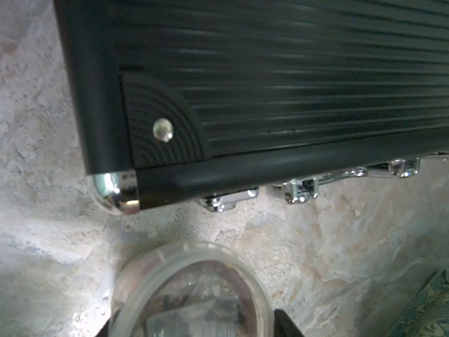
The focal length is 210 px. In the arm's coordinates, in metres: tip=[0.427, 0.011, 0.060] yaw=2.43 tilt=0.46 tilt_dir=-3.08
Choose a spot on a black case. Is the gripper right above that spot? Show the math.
Black case: pixel (291, 89)
Spot straight below the gripper: (169, 265)
Error right in the picture ≈ 0.039 m
Error up in the picture ≈ 0.091 m
Picture right, in the arm's axes = (cos(yaw), sin(yaw)) = (cos(2.43), sin(2.43)) = (-0.757, 0.653)
Picture up, in the arm's axes = (-sin(yaw), cos(yaw)) = (-0.653, -0.757)
Move = error right * picture right + error up * picture up = 0.039 * (-0.757, 0.653) + 0.091 * (-0.653, -0.757) = (-0.089, -0.043) m
New position = tip + move = (0.427, 0.011) + (-0.089, -0.043) = (0.338, -0.032) m
Distance to move = sqrt((-0.089)^2 + (-0.043)^2) = 0.099 m
Lined up (within 0.02 m)? 0.099 >= 0.02, so no
